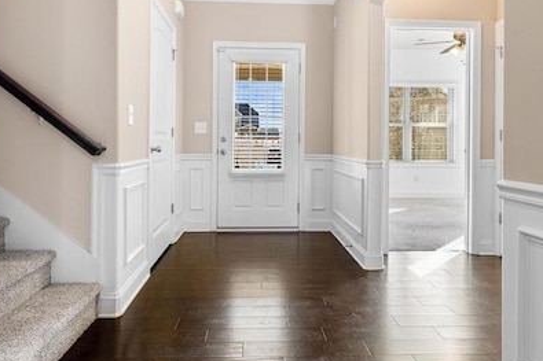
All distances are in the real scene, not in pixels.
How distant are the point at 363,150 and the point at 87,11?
2.29 metres

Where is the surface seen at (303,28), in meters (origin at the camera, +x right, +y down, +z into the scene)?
(0.35, -1.69, 4.51)

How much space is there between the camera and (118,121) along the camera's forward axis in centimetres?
239

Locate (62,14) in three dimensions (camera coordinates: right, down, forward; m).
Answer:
(-1.19, -0.95, 2.29)

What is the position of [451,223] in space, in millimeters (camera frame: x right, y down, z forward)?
(2260, 518, 5357)

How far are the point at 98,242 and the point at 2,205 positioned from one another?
568 millimetres

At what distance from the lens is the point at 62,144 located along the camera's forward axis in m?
2.35

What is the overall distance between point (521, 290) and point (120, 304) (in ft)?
6.73

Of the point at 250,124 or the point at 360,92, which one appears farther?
the point at 250,124

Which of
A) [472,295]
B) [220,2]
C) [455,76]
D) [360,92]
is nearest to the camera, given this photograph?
[472,295]

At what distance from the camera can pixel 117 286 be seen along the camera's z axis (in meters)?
2.48

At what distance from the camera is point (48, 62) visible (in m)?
2.32

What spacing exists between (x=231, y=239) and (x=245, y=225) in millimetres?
434

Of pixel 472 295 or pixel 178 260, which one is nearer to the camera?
pixel 472 295

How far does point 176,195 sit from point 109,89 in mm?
2127

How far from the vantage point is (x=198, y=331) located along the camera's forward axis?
2295 millimetres

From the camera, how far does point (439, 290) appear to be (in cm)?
294

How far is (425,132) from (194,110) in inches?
212

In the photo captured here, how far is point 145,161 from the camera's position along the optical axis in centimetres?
295

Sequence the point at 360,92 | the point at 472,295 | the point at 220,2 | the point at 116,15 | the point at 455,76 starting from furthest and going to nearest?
1. the point at 455,76
2. the point at 220,2
3. the point at 360,92
4. the point at 472,295
5. the point at 116,15

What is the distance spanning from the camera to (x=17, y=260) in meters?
2.20

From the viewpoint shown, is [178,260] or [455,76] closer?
[178,260]

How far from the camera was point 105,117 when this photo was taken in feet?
7.77
